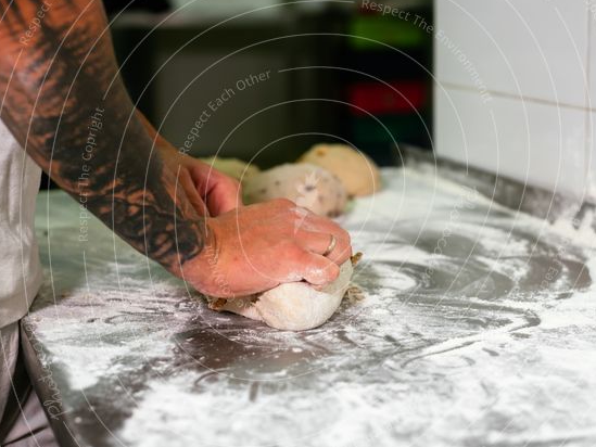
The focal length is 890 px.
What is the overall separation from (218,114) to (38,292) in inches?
67.8

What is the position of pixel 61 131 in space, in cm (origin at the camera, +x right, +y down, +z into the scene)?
(-21, -8, 79)

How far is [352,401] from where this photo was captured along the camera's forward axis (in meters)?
0.68

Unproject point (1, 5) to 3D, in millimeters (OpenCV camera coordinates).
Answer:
(-250, -183, 752)

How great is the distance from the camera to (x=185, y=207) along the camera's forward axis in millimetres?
886

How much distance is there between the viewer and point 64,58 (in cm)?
77

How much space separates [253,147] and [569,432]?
2117 mm

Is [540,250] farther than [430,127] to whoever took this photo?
No

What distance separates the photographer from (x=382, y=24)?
2.46 metres

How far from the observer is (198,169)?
1083 millimetres

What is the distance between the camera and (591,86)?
1.16 m

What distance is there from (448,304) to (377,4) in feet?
5.51

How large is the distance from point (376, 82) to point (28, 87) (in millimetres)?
1851

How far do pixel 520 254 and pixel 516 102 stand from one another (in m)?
0.34

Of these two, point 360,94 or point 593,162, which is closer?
point 593,162

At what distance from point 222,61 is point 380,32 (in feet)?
1.62

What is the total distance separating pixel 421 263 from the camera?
1.07 m

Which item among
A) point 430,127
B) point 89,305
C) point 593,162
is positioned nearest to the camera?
point 89,305

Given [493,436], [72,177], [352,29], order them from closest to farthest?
1. [493,436]
2. [72,177]
3. [352,29]

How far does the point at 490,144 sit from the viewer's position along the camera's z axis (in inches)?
56.6

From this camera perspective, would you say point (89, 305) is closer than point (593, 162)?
Yes

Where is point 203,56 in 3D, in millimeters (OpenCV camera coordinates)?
(-285, -503, 2685)

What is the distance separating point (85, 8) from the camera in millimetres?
787
